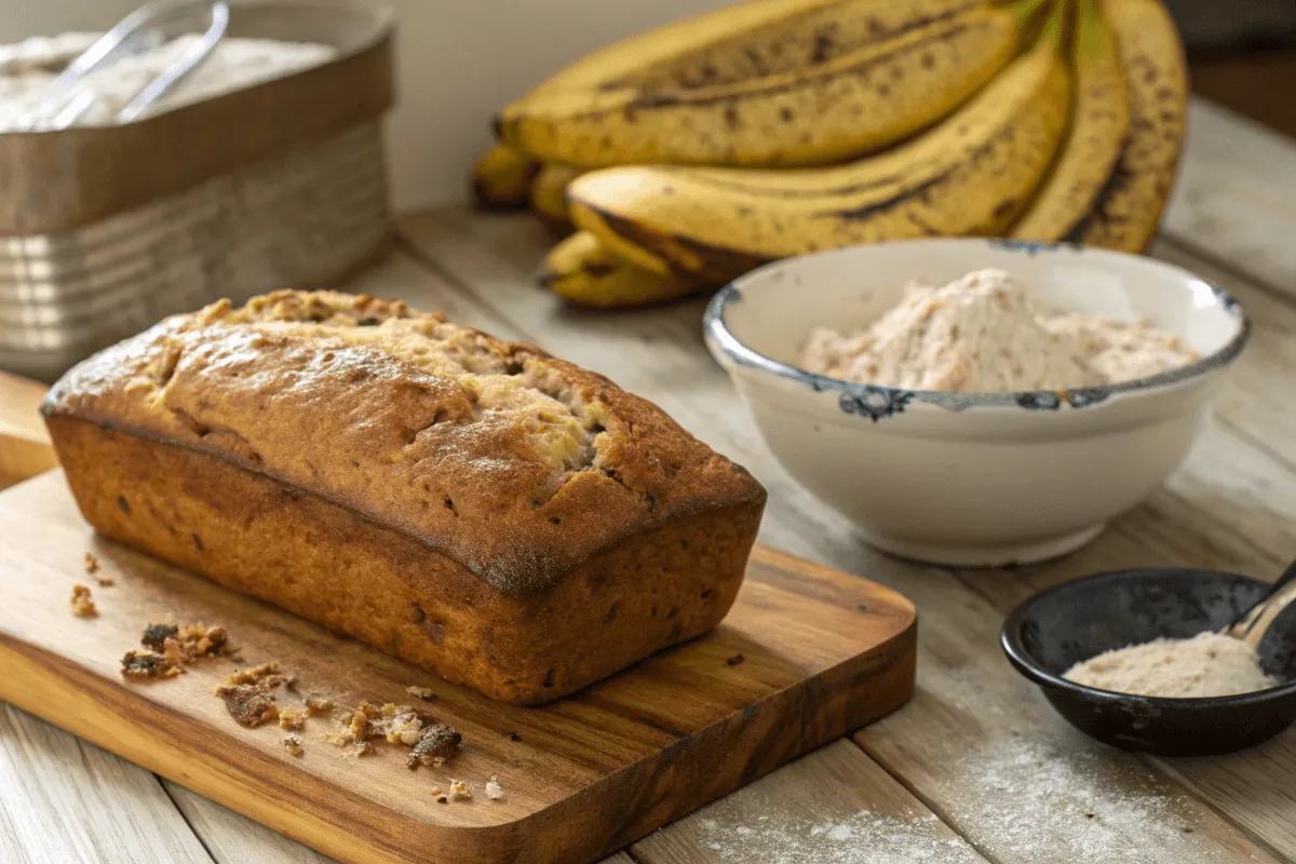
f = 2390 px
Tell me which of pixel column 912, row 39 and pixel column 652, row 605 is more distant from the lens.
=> pixel column 912, row 39
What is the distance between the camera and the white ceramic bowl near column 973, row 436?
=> about 73.5 cm
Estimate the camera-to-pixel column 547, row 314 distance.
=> about 104.5 cm
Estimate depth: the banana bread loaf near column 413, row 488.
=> about 67.7 cm
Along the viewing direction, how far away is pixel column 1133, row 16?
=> about 102.3 cm
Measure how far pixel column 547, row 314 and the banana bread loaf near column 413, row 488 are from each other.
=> about 37.5 cm
